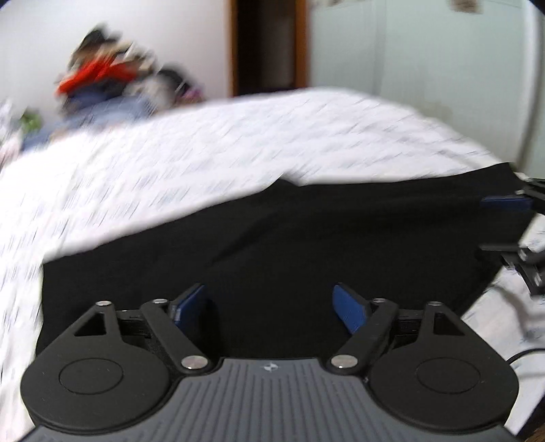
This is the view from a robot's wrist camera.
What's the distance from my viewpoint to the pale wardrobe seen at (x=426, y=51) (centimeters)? 66
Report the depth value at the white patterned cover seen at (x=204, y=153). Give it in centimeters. 38
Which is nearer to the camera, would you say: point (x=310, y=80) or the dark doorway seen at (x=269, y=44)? point (x=310, y=80)
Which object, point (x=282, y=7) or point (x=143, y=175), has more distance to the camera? point (x=282, y=7)
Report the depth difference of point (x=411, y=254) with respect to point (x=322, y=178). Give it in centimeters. -13
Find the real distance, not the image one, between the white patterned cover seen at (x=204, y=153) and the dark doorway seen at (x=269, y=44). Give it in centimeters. 409
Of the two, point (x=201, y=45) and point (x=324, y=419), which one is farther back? point (x=201, y=45)
